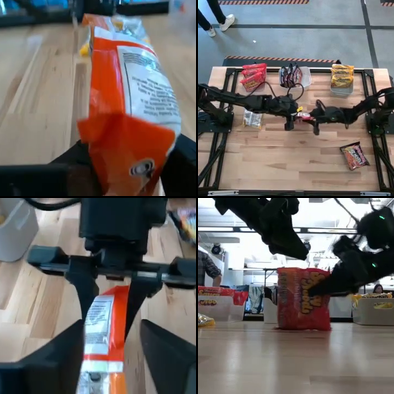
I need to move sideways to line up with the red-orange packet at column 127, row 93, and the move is 0.6 centimeters left.
